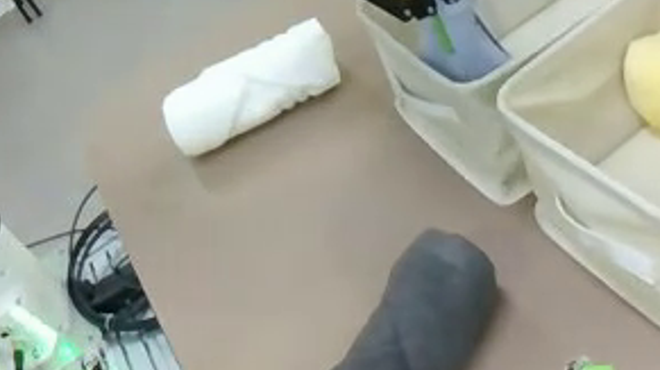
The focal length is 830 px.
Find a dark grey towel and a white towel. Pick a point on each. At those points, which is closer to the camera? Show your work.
Dark grey towel: at (400, 359), depth ≈ 57.6 cm
White towel: at (255, 85), depth ≈ 93.1 cm
Comparison: 57.6 < 93.1
Closer to the camera: dark grey towel
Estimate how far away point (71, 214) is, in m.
2.53
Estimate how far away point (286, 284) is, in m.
0.77
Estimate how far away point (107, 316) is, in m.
1.04
